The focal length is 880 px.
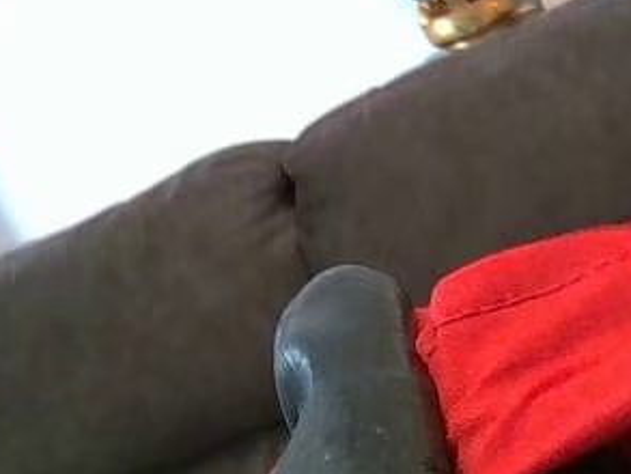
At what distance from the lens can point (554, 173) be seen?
1.918 feet

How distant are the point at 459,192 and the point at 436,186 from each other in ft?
0.058

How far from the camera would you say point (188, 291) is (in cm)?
66.3

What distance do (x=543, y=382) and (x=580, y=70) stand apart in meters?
0.556

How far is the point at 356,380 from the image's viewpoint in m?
0.067

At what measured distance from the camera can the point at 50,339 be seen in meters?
0.685

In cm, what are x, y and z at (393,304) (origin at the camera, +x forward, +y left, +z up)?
(8.0, -0.7, -0.6)

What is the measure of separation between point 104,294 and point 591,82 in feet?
1.266

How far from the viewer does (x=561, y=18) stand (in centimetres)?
61.2

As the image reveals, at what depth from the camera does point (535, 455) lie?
0.193 ft

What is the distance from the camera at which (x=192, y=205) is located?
67.9 centimetres

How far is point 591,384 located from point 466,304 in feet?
0.064

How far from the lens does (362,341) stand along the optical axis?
0.072m

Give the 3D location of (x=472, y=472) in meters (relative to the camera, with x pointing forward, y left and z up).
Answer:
(0.060, -0.011, -0.017)

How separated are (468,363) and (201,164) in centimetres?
64.7

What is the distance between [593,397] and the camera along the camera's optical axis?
61 mm

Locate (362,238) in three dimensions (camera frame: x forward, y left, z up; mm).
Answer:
(638, -35, -1)
